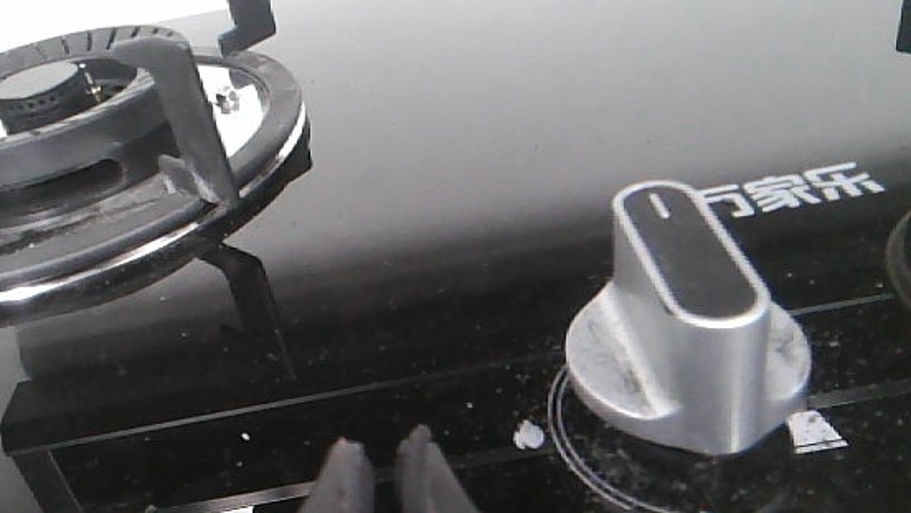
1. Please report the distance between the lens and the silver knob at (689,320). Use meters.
0.134 meters
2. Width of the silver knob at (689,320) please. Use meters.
0.041 meters
